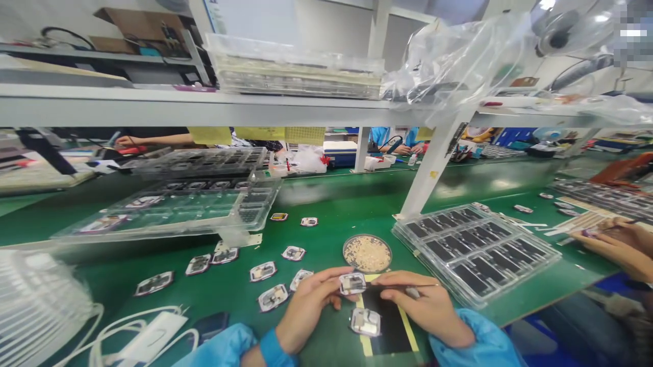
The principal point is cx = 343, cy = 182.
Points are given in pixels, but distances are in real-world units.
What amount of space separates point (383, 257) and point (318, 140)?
596 millimetres

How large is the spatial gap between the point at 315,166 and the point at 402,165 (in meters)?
0.546

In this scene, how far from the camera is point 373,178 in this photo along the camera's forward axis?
0.866m

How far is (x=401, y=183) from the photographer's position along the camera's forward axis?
0.808 metres

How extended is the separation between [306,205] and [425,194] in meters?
0.405

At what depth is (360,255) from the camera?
0.377m

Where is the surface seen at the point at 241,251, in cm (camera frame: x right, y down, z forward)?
(-24.6, 22.3, 38.4)

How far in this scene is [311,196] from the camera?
2.219ft

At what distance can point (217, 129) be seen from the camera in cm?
57.4

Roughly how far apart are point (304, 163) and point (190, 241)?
56.6cm

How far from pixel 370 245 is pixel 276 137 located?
1.999ft

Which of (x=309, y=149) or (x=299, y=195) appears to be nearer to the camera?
(x=299, y=195)

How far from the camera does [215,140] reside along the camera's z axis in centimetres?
59.7

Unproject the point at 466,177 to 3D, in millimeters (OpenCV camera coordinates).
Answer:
(1086, -57, 1392)

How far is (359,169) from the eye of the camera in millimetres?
867

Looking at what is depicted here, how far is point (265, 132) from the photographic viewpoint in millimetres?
616

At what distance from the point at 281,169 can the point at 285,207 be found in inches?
11.87

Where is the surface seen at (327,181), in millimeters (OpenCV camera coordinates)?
(-82, -1, 823)

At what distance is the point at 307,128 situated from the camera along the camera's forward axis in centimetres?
64.3
